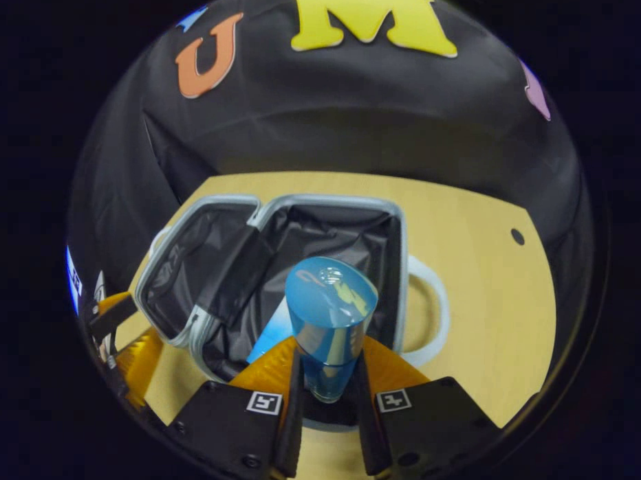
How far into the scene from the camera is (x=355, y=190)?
0.513m

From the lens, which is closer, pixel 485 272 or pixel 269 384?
pixel 269 384

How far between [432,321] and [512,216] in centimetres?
37.7

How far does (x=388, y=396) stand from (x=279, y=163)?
624 mm

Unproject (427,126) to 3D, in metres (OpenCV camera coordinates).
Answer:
(0.259, -0.328, 0.449)

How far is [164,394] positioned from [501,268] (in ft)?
2.096

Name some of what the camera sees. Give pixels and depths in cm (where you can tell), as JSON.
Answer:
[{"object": "wooden table", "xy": [485, 302], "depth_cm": 27.4}, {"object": "bottle", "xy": [330, 315], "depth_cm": 7.4}, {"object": "tube", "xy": [272, 336]}, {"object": "suitcase", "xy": [327, 198], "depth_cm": 35.7}]

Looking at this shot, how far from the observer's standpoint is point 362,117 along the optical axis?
1.598ft

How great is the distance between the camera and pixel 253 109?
46.5cm

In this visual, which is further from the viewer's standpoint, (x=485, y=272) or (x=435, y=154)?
(x=435, y=154)

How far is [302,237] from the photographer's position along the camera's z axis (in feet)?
1.230

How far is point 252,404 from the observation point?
57 mm

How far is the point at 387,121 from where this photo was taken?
478 millimetres

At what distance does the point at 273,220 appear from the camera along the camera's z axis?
36.8 centimetres

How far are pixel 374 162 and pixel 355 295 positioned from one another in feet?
1.908

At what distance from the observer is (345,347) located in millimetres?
81

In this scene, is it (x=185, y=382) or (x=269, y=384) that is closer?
(x=269, y=384)

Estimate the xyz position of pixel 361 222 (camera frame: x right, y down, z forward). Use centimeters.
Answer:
(6.5, -3.3, 35.5)
